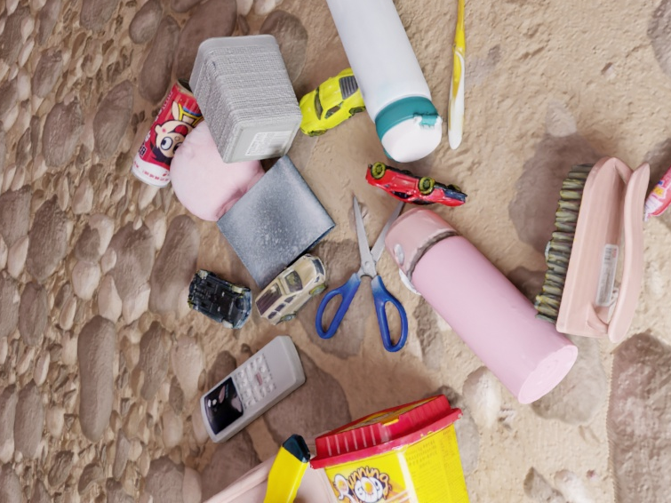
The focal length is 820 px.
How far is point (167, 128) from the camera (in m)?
0.99
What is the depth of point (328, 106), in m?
0.86
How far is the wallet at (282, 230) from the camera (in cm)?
88.6
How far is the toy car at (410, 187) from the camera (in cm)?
77.9
